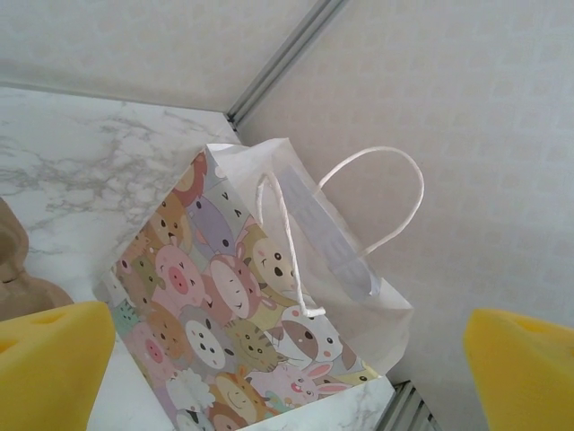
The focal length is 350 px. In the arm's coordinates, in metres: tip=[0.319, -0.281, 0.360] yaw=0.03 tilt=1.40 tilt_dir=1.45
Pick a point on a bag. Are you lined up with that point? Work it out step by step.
Bag: pixel (212, 325)
Spot straight below the gripper: below the image
Gap right in the image ≈ 0.070 m
Gap up in the image ≈ 0.106 m
Image right, in the arm's axes = (cos(yaw), sin(yaw)) = (cos(0.03), sin(0.03)) = (1.000, 0.030)
Image up, in the arm's axes = (-sin(yaw), cos(yaw)) = (-0.030, 1.000)
Move = gap right × image right + gap up × image up = 0.070 × (1.000, 0.030) + 0.106 × (-0.030, 1.000) = (0.067, 0.108) m
New position = tip + move = (0.319, -0.281) + (0.067, 0.108) = (0.386, -0.173) m
Length of the move = √(0.067² + 0.108²) = 0.127 m
Lined up (within 0.02 m)? 0.127 ≥ 0.02, so no
